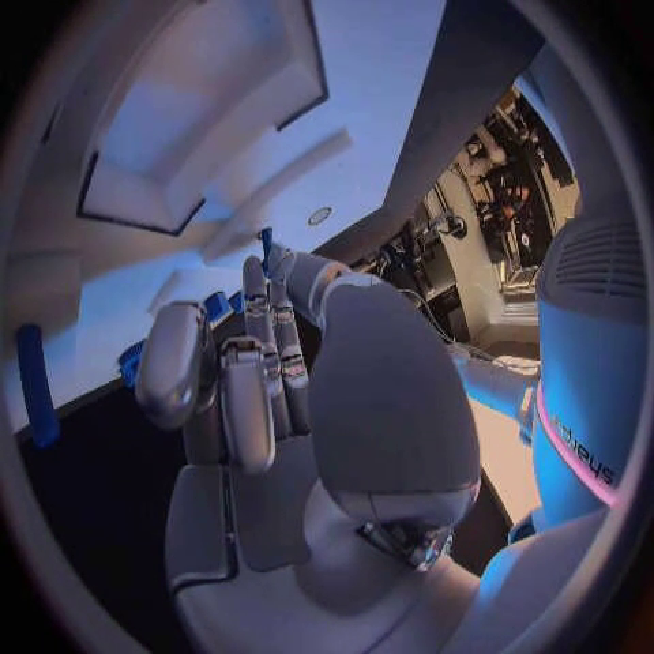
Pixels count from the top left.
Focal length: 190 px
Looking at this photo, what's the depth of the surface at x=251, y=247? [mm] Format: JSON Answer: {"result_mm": 129}
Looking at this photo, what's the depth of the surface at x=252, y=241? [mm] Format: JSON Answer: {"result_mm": 122}
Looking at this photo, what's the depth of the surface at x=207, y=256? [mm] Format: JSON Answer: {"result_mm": 105}
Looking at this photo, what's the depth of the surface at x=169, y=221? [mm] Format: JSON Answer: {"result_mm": 45}
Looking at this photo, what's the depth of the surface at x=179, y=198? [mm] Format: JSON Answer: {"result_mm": 42}
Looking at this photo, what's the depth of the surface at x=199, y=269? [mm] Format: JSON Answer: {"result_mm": 111}
